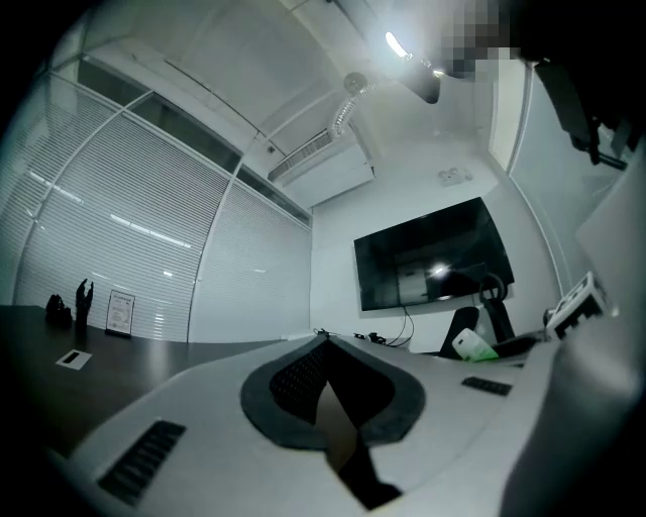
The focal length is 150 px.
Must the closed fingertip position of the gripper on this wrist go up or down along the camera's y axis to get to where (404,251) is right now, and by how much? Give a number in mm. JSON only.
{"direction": "up", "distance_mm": 124}

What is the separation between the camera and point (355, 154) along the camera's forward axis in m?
1.452

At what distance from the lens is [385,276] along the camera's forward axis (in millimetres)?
1277

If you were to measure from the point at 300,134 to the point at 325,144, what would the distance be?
80.1 cm

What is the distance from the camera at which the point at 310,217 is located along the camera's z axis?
2331mm

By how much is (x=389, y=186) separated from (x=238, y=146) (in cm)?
186.3

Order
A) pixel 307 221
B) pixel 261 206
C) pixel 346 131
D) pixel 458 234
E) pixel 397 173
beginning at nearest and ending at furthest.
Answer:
pixel 458 234 → pixel 346 131 → pixel 261 206 → pixel 397 173 → pixel 307 221

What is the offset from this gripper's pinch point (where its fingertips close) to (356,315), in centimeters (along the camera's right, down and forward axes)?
(30.5, 52.1, 140.2)

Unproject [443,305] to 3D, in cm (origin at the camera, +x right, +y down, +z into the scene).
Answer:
(97.3, 37.7, 105.9)

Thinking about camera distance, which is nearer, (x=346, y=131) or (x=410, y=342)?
(x=410, y=342)

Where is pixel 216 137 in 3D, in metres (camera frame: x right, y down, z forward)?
(-1.159, -1.292, 1.134)

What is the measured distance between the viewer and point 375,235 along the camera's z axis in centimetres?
142.1

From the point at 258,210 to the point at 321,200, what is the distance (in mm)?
946

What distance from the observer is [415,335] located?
43.78 inches

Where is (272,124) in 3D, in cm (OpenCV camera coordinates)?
(-74.4, -185.3, 160.5)

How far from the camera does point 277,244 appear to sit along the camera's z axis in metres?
1.639

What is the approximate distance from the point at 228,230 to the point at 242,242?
0.549ft

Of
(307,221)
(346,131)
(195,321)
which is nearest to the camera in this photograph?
(195,321)

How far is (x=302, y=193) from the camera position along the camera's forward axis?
199.8cm

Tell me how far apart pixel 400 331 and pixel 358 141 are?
193.9 centimetres

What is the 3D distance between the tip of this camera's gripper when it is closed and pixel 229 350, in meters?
1.032

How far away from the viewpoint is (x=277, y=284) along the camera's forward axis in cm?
152.9

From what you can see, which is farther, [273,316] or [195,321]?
[273,316]

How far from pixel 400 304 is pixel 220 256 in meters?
1.501

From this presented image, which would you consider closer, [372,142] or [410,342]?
[410,342]

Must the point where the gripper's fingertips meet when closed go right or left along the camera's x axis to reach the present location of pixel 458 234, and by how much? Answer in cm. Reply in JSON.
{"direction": "right", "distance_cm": 101.2}

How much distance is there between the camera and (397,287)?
118.7 centimetres
